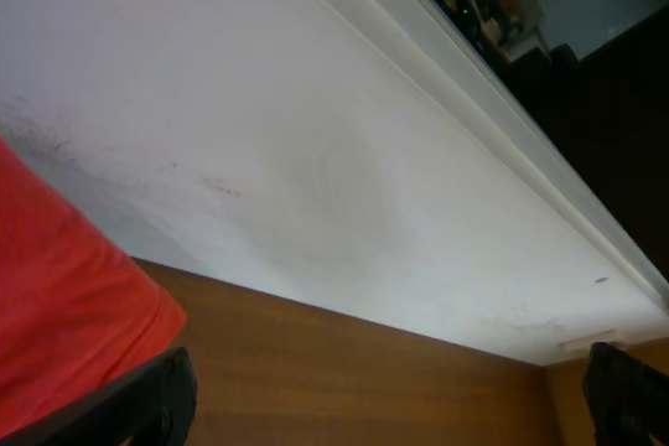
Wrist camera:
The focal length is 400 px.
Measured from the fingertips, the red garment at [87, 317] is 26.3 cm away.
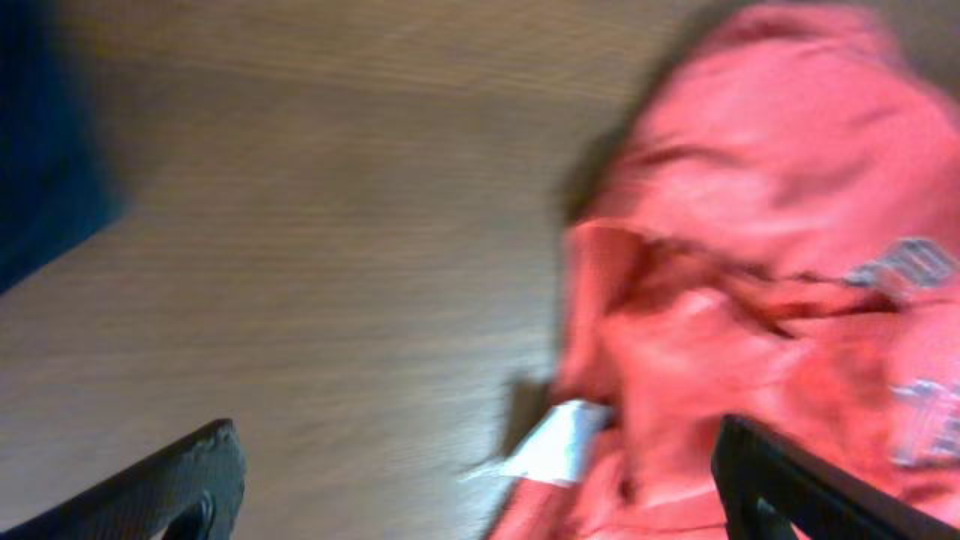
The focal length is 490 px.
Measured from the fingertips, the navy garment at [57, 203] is 10.8 cm away.
